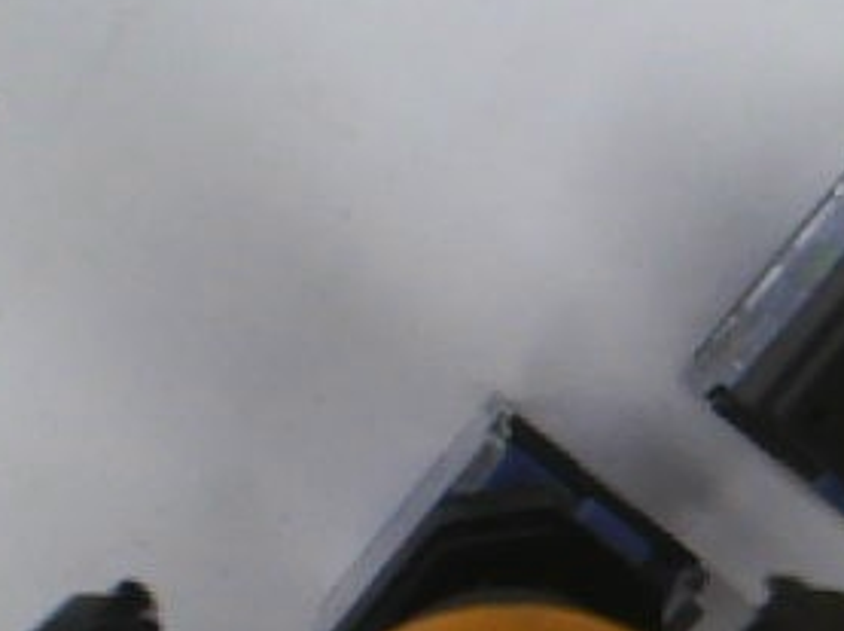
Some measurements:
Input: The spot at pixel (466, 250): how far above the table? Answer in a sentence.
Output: It's 0 mm up.
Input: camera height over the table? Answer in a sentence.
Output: The camera is at 174 mm.
